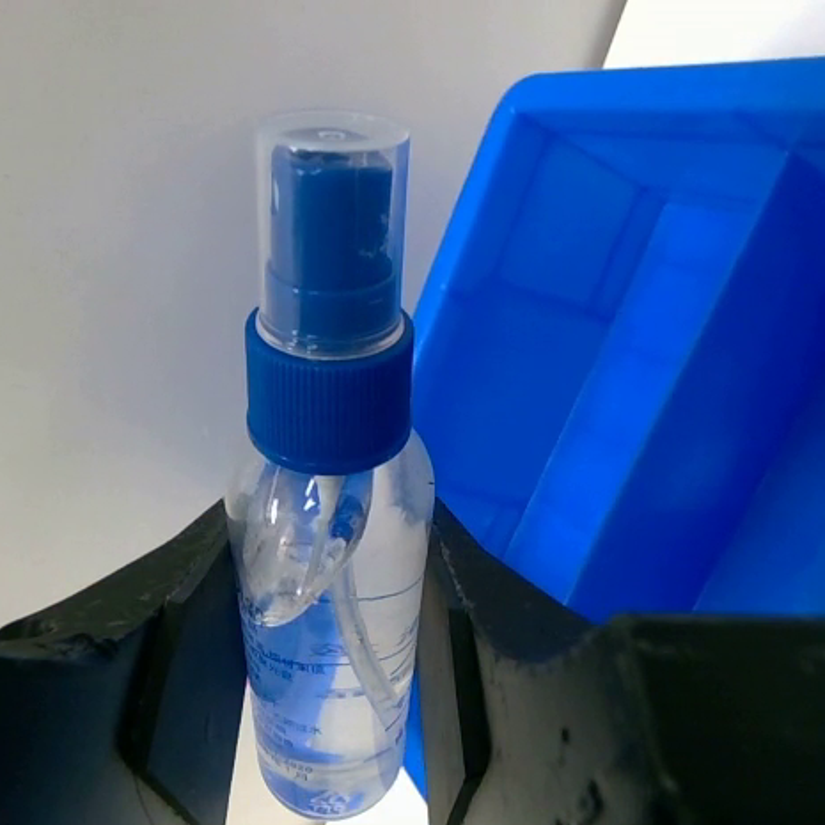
**How far does the hand have to reach forward to get level with the blue tray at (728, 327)?
(A) 0.103 m (B) 0.014 m (C) 0.028 m (D) 0.054 m**
D

**Would lining up on the blue tray mean heading right?
(A) Yes (B) No**
A

